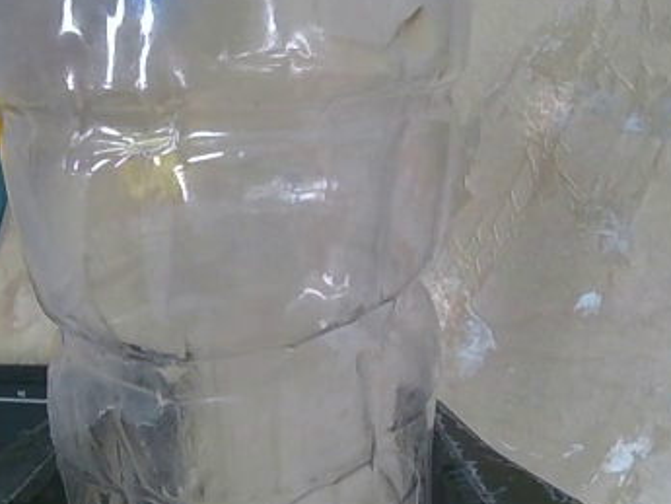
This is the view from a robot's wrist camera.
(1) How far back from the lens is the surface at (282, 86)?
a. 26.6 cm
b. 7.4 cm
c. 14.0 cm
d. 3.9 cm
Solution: b
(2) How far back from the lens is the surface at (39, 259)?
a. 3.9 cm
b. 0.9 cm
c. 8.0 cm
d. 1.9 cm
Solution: c
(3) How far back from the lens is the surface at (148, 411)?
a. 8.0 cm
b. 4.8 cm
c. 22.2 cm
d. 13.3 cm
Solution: a
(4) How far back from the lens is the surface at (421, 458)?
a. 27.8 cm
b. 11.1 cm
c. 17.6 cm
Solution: b
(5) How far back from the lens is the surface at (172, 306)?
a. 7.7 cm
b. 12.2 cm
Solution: a
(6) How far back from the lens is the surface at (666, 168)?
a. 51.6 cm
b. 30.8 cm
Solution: b
